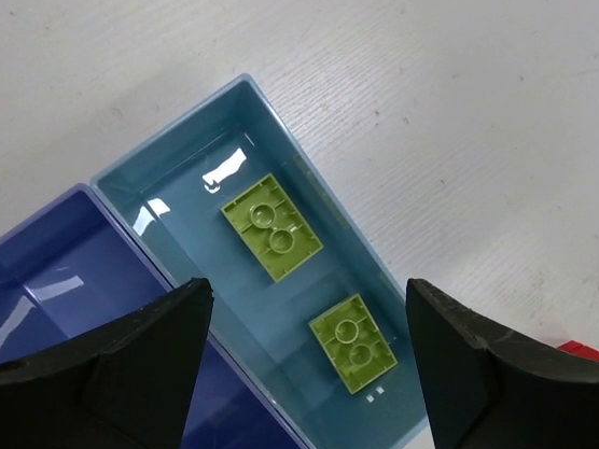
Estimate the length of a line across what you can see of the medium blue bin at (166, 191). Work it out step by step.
Real span ≈ 16.4 cm
Edge pixels: (168, 126), (399, 448)
Span in the image = √((399 − 168)² + (448 − 126)²) = 396 px
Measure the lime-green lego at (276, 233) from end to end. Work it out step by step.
Real span ≈ 4.7 cm
Edge pixels: (245, 191), (299, 265)
Span in the image = √((299 − 245)² + (265 − 191)²) = 92 px
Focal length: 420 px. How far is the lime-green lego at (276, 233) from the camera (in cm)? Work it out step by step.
Depth = focal length × real span / span in the image = 420 × 4.7 / 92 = 21.5 cm
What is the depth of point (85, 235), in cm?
21.6
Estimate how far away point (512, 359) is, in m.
0.08
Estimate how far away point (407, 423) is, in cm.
18.9
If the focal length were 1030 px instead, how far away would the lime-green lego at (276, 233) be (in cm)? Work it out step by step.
Depth = focal length × real span / span in the image = 1030 × 4.7 / 92 = 52.6 cm
